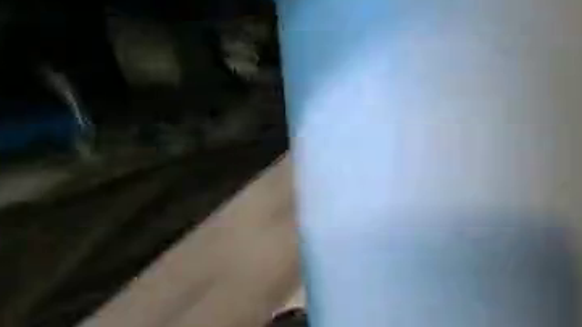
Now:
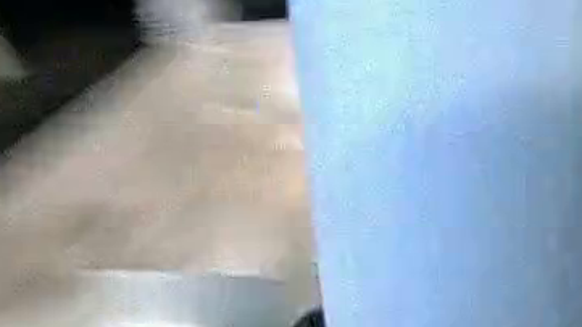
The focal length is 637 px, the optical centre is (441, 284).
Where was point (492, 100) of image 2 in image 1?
moved
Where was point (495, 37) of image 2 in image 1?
moved
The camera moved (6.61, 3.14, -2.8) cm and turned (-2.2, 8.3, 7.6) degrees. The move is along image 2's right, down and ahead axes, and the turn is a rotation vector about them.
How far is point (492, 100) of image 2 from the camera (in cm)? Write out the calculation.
Same point in image 1: it moved, so can't triangulate
Depth by eye ≈ 4.6 cm
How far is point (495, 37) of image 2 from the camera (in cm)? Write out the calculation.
Same point in image 1: it moved, so can't triangulate
Depth by eye ≈ 4.3 cm
